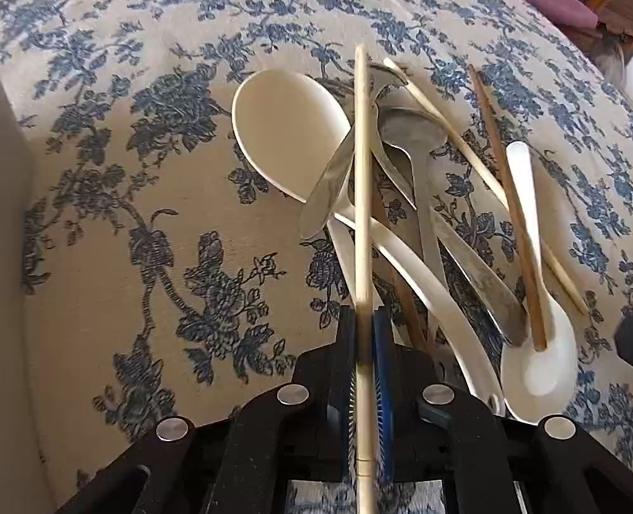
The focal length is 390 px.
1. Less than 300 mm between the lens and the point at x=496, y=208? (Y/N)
Y
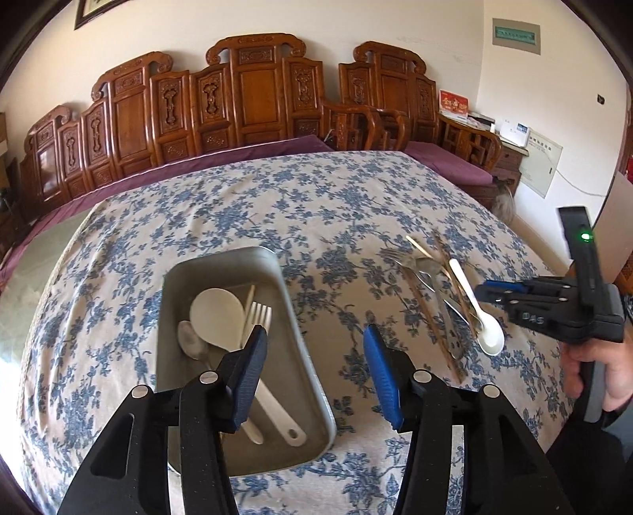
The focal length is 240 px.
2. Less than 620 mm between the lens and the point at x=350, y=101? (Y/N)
N
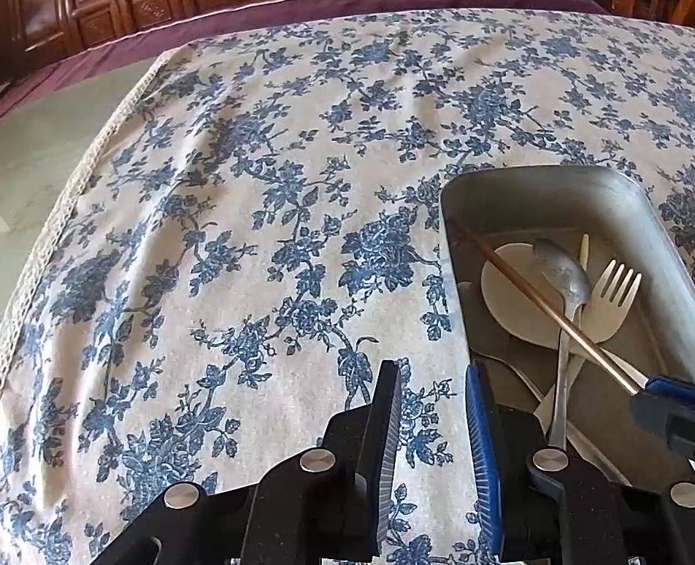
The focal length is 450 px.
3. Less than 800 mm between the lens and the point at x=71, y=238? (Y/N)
Y
